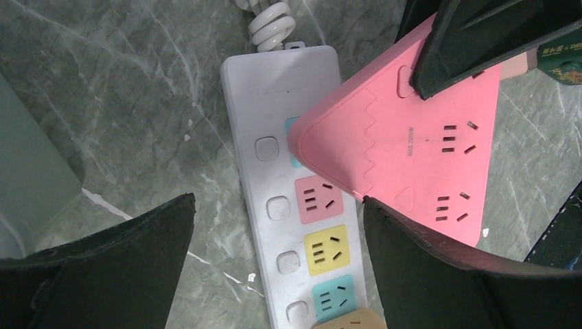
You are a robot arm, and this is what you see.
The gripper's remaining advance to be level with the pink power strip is 1.1 inches.
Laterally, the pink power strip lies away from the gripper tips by 2.5 inches right.
